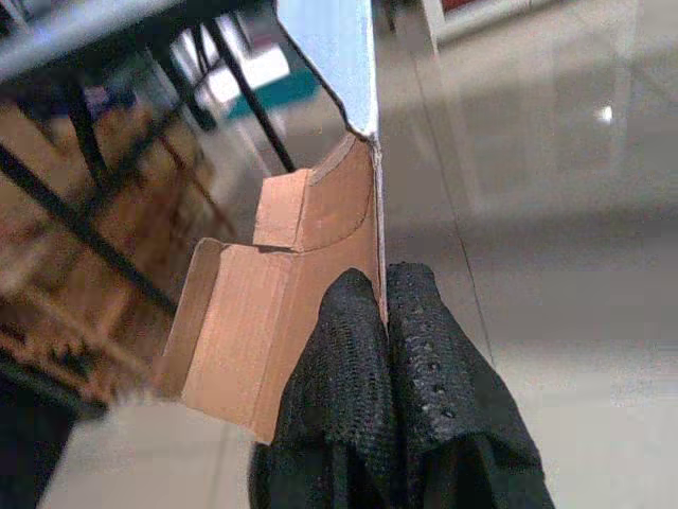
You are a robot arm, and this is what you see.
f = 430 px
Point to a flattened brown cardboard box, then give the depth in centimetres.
(270, 308), 21.1 cm
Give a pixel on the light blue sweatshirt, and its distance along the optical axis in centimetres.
light blue sweatshirt not visible
